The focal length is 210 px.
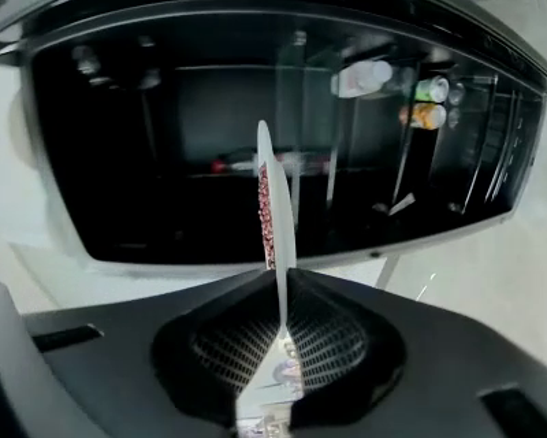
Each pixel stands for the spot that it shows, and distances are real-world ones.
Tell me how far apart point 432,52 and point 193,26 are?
1.095 feet

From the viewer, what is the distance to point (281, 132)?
0.492 metres

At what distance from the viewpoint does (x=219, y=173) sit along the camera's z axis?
50.8 centimetres

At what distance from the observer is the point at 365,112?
0.462 metres

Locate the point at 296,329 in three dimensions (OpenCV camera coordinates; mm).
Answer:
(12, 62, 113)

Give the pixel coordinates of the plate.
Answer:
[272, 208]

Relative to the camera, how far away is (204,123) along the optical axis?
1.529 feet

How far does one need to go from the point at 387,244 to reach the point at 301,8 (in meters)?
0.363

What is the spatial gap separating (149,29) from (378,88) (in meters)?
0.395

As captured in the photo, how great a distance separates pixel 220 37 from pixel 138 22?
4.46 inches

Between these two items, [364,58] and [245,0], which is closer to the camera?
[245,0]

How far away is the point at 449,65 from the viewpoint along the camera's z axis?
22.8 centimetres

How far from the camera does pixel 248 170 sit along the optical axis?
50.5cm

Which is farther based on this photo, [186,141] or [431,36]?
[186,141]

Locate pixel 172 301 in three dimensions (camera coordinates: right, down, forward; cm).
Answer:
(-3.8, 3.3, 7.6)

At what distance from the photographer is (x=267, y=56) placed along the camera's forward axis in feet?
1.118

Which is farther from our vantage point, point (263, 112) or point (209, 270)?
point (263, 112)

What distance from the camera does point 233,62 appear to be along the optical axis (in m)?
0.380
